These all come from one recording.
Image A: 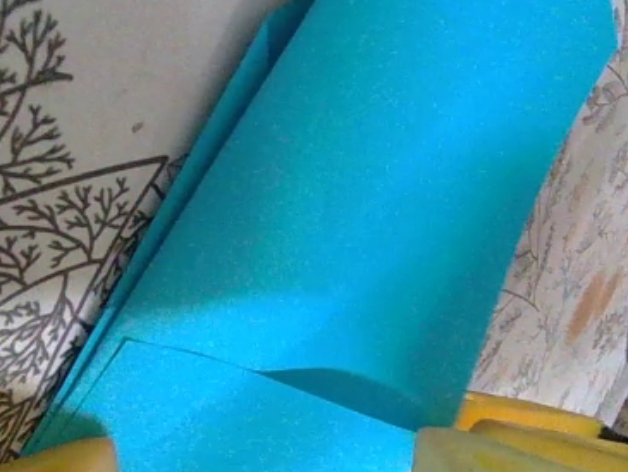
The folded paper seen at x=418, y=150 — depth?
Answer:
About 112 mm
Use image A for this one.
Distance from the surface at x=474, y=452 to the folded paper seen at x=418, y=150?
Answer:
About 49 mm
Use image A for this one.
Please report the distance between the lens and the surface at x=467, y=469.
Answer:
About 80 mm
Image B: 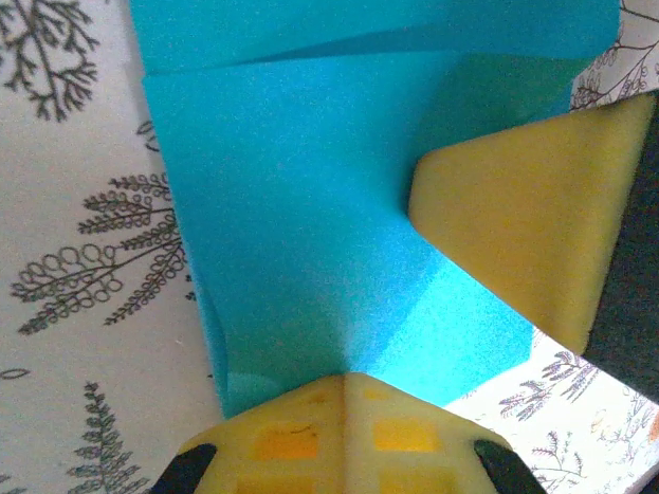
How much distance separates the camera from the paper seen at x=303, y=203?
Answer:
About 72 mm
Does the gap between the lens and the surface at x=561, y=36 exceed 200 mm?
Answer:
No
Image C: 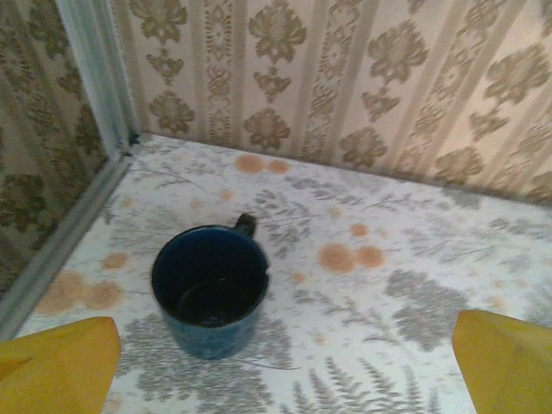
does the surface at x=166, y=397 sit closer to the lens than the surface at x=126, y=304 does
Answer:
Yes
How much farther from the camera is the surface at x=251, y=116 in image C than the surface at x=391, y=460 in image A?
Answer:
331 mm
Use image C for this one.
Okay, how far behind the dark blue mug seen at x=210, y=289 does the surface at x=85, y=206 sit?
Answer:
About 68 mm
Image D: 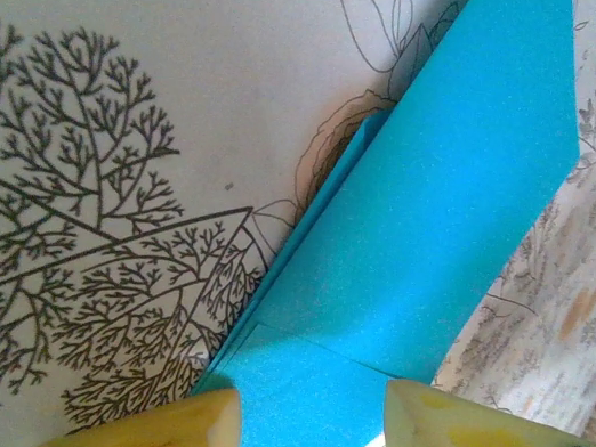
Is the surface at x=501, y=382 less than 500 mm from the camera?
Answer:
Yes
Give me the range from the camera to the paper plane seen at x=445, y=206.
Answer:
About 110 mm
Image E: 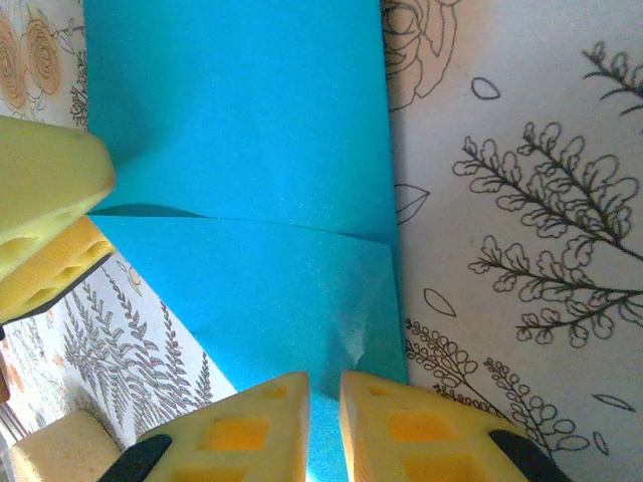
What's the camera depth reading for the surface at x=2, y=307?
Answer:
About 116 mm
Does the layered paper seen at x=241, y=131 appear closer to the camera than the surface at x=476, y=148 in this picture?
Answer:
No
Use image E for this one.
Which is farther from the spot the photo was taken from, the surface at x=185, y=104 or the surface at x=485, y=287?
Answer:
The surface at x=185, y=104
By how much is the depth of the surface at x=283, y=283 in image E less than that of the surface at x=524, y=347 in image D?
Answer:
140 mm
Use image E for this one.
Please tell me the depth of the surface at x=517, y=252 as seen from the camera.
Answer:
About 62 mm
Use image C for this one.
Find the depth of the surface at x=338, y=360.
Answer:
About 306 mm
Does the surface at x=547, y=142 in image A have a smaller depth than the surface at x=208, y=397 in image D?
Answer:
No
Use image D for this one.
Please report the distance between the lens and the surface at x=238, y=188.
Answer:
About 76 mm
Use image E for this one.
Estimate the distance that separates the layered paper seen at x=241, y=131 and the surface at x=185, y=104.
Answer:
About 20 mm
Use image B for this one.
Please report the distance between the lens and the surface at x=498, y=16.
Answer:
About 80 mm
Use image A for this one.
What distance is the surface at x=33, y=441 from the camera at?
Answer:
About 82 mm
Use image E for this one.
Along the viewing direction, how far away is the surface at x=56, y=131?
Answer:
About 90 mm
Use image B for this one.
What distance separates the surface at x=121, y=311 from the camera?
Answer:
About 64 mm
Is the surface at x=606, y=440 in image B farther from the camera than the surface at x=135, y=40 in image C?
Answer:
No
